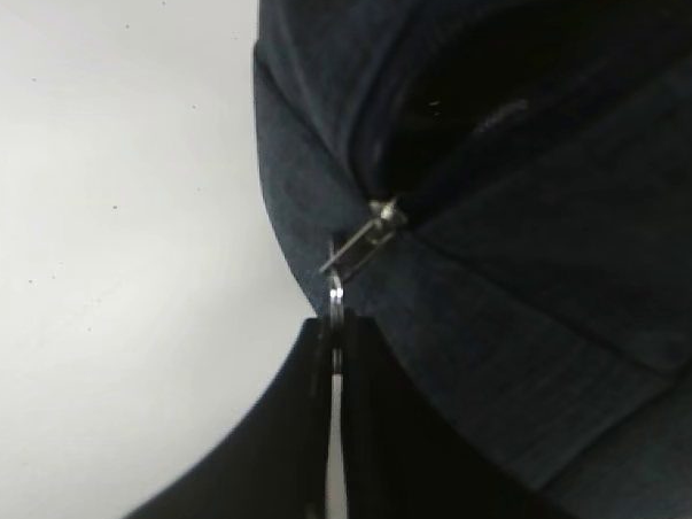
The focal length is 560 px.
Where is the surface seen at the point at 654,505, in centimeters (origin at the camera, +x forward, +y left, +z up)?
(12.4, -6.7, -5.3)

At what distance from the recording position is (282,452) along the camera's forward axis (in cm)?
7.2

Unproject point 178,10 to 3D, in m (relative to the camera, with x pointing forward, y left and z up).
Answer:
(0.245, 0.073, 0.109)

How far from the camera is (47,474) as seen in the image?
150mm

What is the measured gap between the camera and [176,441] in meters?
0.16

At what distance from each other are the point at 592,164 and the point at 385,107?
2.7 centimetres

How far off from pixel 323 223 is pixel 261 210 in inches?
3.35

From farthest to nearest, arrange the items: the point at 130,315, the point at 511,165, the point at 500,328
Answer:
the point at 130,315
the point at 500,328
the point at 511,165

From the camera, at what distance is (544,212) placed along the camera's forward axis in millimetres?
71

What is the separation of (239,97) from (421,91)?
168 mm

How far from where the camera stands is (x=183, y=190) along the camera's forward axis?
0.653 feet

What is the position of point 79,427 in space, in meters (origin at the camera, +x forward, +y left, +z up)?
(0.156, 0.073, -0.046)

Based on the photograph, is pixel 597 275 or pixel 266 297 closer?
pixel 597 275

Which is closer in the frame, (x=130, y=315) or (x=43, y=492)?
(x=43, y=492)

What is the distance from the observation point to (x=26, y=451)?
0.15m

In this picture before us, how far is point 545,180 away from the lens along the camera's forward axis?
0.07 metres

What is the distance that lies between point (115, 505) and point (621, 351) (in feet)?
0.42

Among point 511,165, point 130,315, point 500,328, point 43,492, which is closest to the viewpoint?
point 511,165

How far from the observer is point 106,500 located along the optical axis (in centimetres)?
14.9

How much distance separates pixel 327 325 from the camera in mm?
112

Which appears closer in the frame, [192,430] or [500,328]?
[500,328]

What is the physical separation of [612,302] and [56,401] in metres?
0.14
